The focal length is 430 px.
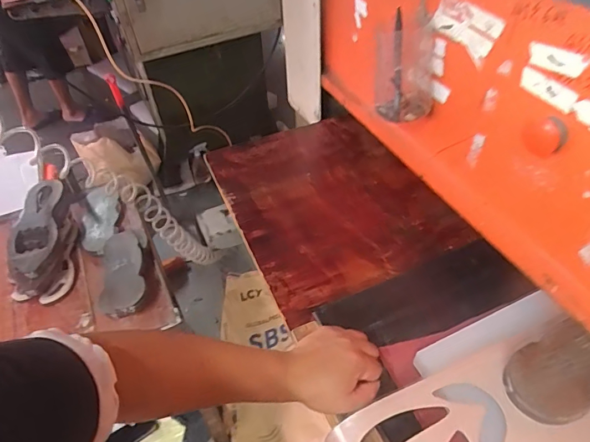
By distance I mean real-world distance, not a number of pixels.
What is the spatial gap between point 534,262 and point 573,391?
0.136 meters

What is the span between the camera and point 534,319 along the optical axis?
1.620 feet

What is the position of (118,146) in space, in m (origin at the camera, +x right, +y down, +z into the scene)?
(-0.887, -0.375, 2.169)

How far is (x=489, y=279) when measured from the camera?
1.878 feet

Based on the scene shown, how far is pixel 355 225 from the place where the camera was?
0.658 metres

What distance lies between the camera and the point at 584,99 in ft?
1.266

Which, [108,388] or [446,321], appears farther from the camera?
[446,321]

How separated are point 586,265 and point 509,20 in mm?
255

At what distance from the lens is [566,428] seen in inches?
15.82

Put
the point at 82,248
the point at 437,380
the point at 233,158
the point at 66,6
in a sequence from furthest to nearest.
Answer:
the point at 66,6
the point at 82,248
the point at 233,158
the point at 437,380

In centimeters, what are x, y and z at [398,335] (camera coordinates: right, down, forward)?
(12.4, 13.7, 51.6)

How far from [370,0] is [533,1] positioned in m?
0.289

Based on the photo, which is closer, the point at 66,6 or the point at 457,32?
the point at 457,32

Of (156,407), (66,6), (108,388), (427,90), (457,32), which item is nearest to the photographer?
(108,388)

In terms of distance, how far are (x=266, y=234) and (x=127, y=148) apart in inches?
69.55

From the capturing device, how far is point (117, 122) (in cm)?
223.4

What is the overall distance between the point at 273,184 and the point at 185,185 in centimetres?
156.0

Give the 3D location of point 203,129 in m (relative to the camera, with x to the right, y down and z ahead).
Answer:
(-0.410, -0.413, 1.942)

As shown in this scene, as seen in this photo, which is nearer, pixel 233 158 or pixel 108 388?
pixel 108 388

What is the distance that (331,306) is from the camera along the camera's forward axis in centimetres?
54.9

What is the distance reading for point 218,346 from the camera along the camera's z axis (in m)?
0.417

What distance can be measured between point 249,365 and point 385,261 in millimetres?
265

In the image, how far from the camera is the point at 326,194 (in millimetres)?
710
